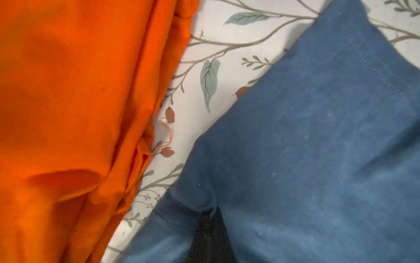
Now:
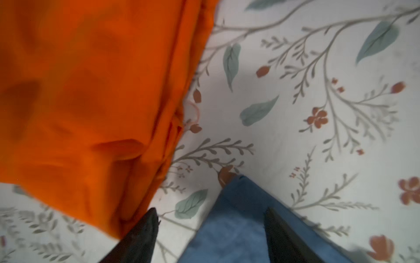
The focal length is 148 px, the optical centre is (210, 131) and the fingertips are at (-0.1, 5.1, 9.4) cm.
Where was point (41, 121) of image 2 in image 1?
out of view
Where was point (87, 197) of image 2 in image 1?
[20, 245]
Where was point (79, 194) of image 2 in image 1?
[10, 241]
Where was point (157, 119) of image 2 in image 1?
[119, 143]
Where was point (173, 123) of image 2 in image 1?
[139, 149]
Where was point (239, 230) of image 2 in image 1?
out of view
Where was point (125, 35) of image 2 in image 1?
[74, 42]
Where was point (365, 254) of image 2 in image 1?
out of view
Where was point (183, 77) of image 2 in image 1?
[152, 96]
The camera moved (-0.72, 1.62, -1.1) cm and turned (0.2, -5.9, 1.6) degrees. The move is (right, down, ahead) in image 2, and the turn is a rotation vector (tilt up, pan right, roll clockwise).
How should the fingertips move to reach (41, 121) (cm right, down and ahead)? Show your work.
Same point in image 1: out of view, so can't triangulate
Depth ≈ 8.2 cm
Right of the camera = (x - centre x) × depth / focal length = (41 - 210) × 8.2 / 148 = -9.4 cm
Down from the camera = (y - centre y) × depth / focal length = (121 - 131) × 8.2 / 148 = -0.6 cm
From the fingertips = (right, down, depth) - fingertips = (-9.4, -0.6, 8.2) - (-0.1, 5.1, 9.4) = (-9.3, -5.7, -1.2) cm
If I closed now, would that point be between the fingertips? no
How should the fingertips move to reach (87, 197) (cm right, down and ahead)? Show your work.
Same point in image 1: (20, 245)
Lens distortion: small
Corrected for the turn = (20, 245) rotated by (-0.2, 5.9, -1.6) degrees = (58, 238)
Disparity in y = 238 - 197 = 41 px
Pixels from centre = 238 - 131 = 107 px
Depth = (focal length × move down - pixels from centre × move ahead) / disparity = (148 × 1.62 - 107 × (-1.1)) / 41 = (239.76 - (-117.7)) / 41 = 357.46 / 41 = 8.7 cm
Right of the camera ≈ -7.3 cm
Down from the camera ≈ 3.7 cm
From the fingertips = (right, down, depth) - fingertips = (-7.3, 3.7, 8.7) - (-0.1, 5.1, 9.4) = (-7.2, -1.4, -0.7) cm
If I closed now, would that point be between the fingertips? no
